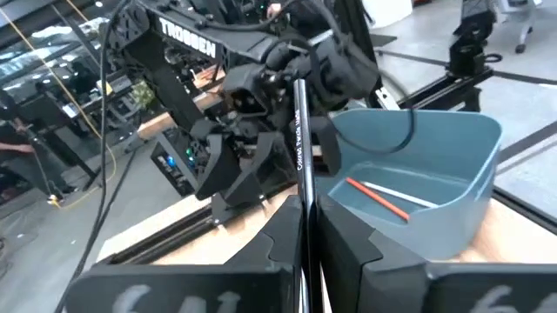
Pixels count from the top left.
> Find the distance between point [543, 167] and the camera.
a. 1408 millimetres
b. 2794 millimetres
a.
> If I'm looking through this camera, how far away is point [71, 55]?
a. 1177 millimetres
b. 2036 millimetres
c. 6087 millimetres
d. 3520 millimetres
d.
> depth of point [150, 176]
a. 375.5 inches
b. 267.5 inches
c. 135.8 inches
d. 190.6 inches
c.
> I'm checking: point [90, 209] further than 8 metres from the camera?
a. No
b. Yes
a.
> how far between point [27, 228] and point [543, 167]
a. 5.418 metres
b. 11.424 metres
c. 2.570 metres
a.
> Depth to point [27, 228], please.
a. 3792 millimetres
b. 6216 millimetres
a.
